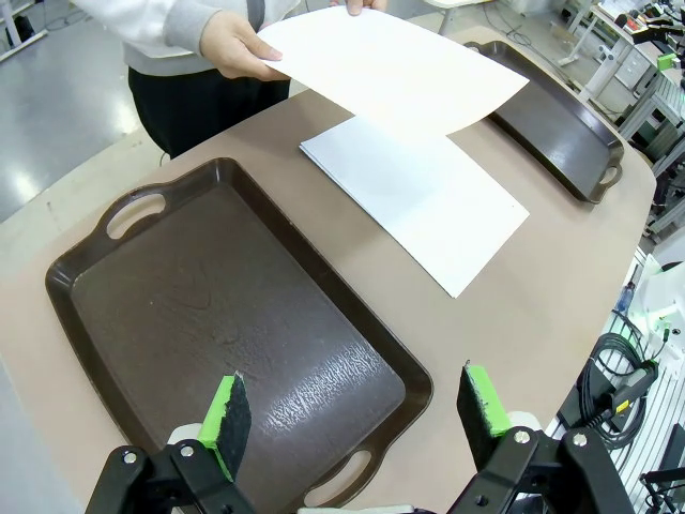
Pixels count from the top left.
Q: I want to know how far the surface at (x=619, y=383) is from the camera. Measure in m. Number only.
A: 0.597
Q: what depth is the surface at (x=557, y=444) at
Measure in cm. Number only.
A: 8.5
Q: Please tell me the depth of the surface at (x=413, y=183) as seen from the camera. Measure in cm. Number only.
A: 53.4
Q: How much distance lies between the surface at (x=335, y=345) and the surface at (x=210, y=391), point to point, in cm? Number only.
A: 14.3
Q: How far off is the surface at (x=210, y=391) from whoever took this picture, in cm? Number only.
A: 36.8
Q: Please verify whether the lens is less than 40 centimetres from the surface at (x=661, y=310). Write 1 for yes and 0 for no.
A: 0
